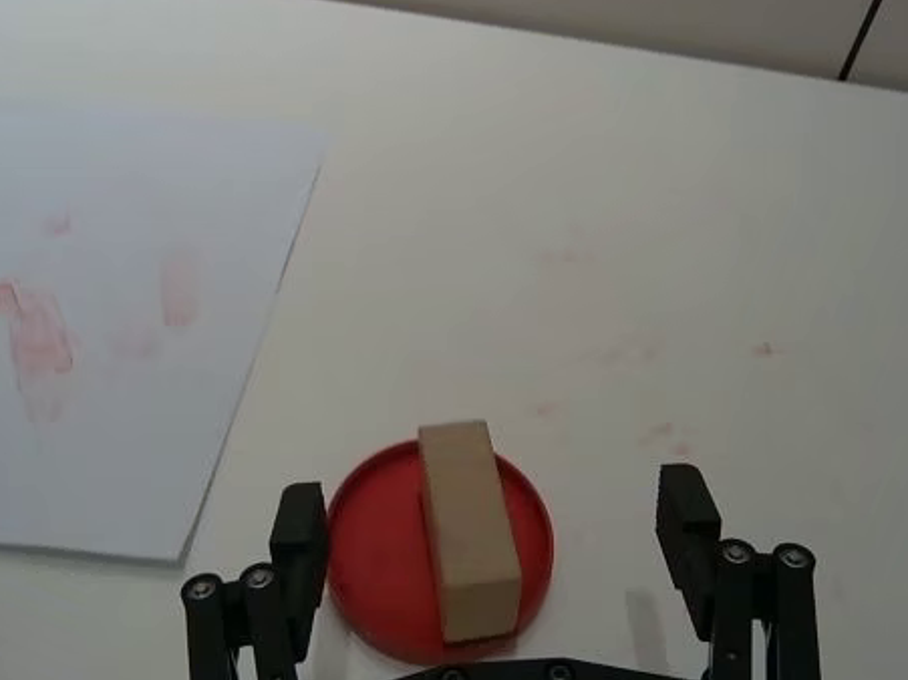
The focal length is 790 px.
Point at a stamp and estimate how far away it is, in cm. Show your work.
Pixel: (468, 528)
Edges: (455, 424), (487, 638)
Apparent size = √((487 − 455)² + (638 − 424)²) = 216 px
Real size ≈ 5.8 cm
Depth = focal length × real size ÷ apparent size = 790 × 5.8 ÷ 216 = 21.2 cm
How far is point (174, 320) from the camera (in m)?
0.285
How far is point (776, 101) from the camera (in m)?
0.420
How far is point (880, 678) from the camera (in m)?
0.232
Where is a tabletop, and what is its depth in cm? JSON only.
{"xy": [596, 294], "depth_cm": 31.5}
